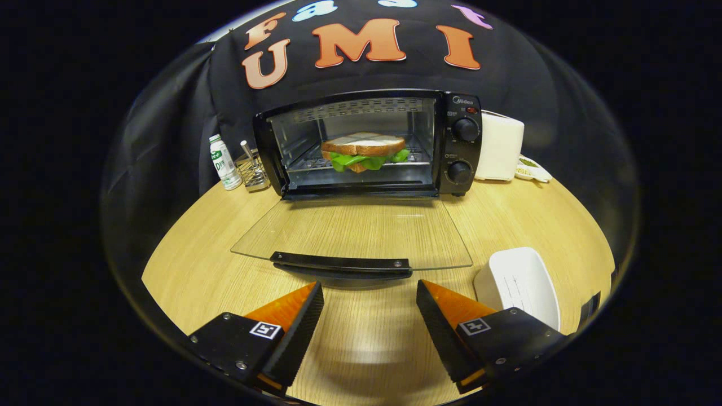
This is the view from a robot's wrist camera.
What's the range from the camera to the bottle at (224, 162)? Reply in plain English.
It's about 36.7 cm away.
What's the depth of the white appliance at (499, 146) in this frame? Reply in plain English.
Estimated at 25.3 cm.
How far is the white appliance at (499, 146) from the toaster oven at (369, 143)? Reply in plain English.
Around 24.4 cm.
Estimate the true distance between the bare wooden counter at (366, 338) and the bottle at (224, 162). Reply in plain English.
Around 52.9 cm.
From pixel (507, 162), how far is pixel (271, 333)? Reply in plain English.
Approximately 41.8 cm.
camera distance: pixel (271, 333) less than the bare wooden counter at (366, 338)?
Yes.
